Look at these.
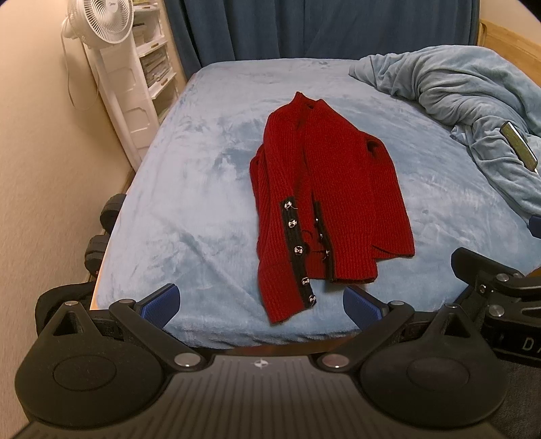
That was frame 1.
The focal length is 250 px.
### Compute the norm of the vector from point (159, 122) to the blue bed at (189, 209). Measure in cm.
88.9 centimeters

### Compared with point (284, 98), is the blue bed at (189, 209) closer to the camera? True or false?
true

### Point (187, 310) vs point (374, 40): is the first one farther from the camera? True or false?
false

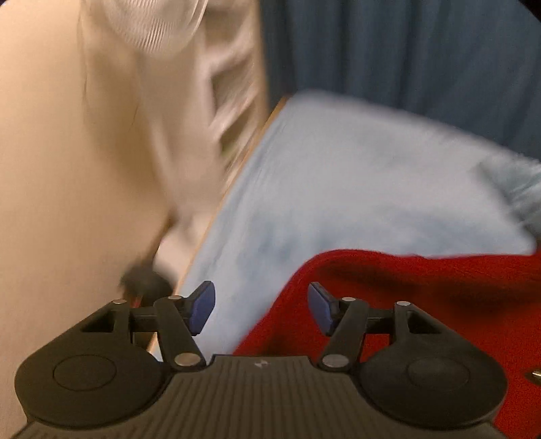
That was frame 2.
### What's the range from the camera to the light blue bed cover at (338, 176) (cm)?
66.3 centimeters

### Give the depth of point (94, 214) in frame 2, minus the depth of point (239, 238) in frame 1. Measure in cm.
21.2 centimeters

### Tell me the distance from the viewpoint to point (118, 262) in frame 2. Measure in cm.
79.9 centimeters

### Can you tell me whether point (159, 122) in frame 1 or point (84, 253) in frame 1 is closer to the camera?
point (84, 253) in frame 1

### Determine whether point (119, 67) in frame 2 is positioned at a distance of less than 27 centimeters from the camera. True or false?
false

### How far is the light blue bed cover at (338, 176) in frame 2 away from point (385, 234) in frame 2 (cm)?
22.5 centimeters

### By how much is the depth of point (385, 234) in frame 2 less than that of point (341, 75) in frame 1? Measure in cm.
54.4 centimeters

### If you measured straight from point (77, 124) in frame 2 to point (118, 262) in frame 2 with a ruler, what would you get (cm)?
50.5 centimeters

